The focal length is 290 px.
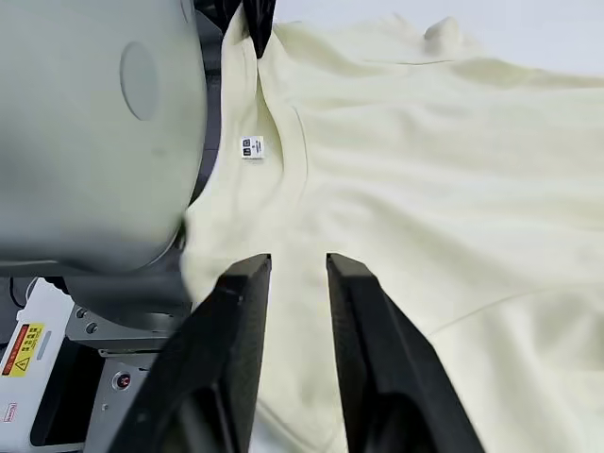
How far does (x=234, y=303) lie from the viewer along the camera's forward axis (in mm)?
68

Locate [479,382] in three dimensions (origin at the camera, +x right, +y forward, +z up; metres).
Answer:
(0.092, 0.148, -0.071)

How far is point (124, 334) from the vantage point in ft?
0.85

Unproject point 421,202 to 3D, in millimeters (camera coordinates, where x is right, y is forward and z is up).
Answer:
(81, 194, 28)

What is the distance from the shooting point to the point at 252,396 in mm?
74

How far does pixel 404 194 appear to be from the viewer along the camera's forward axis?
0.20 metres

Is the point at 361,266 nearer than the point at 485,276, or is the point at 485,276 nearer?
the point at 361,266

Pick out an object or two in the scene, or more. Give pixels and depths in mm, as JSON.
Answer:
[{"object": "small white label", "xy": [252, 147], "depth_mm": 207}]

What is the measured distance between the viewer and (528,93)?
26.1 cm

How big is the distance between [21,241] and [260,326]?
0.08 meters

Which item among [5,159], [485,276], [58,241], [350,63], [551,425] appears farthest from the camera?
[350,63]

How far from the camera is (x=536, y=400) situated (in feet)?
0.45

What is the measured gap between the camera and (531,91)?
0.26 metres

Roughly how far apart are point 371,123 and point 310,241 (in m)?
0.12

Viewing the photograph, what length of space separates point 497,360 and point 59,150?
8.18 inches

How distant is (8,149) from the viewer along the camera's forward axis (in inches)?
2.90

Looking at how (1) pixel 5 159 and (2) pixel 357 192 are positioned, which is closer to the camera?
(1) pixel 5 159

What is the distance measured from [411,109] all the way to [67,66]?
0.23 meters
